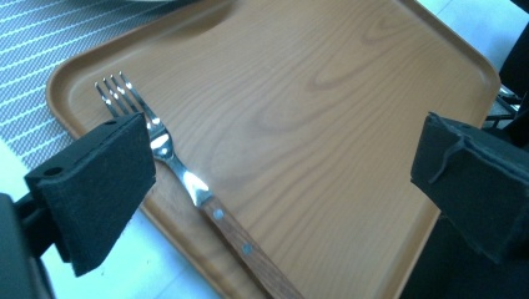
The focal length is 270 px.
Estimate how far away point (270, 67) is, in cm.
23.7
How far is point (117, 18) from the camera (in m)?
0.221
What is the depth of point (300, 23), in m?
0.271
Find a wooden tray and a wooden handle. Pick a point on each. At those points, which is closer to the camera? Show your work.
Wooden tray: pixel (292, 87), depth ≈ 23.5 cm
Wooden handle: pixel (272, 280), depth ≈ 16.8 cm
Comparison: 16.8 < 23.5
Closer to the camera: wooden handle
